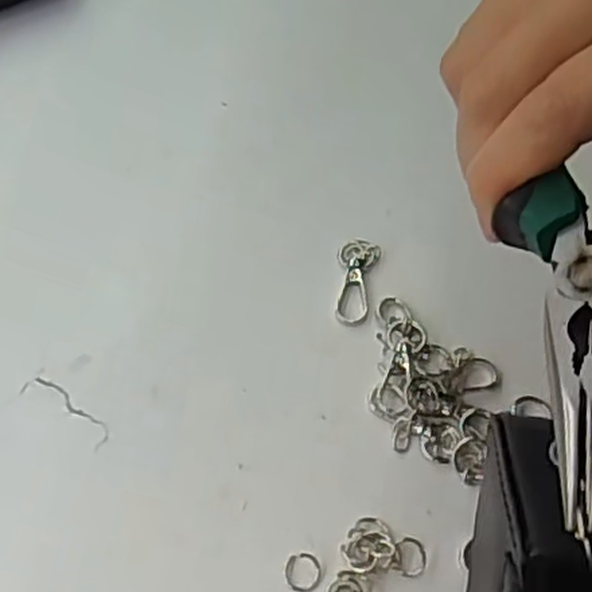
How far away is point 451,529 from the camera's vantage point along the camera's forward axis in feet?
0.91

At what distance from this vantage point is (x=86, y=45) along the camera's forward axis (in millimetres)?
418

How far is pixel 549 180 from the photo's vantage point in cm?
19.4

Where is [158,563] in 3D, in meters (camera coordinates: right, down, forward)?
(-0.047, 0.092, 0.276)

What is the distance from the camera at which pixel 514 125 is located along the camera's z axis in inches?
7.54

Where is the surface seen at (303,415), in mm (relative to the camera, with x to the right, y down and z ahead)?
(3, 45, 304)

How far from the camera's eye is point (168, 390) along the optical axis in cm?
31.1

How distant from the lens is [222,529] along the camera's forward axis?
0.926 ft

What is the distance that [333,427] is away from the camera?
30.0cm

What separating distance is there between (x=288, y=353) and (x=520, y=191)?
5.66 inches

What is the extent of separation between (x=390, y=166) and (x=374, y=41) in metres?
0.10

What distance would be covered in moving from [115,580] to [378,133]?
225mm

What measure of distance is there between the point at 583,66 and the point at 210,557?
0.20 meters

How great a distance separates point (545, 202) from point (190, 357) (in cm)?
17.1

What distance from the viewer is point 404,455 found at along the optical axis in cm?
29.2

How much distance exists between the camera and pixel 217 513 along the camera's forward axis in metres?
0.29

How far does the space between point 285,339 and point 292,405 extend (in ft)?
0.10

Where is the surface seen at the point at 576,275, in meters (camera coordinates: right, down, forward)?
(0.066, -0.005, 0.184)
